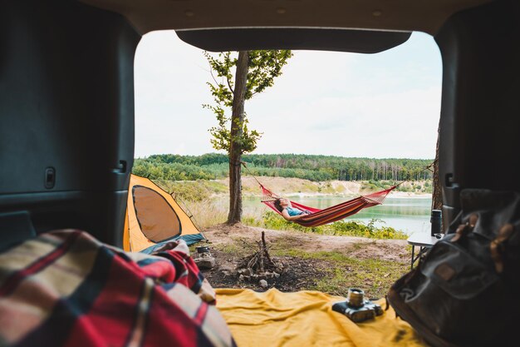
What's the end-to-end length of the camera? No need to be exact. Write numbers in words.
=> thirteen centimetres
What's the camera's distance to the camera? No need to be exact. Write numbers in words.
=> one hundred fourteen centimetres
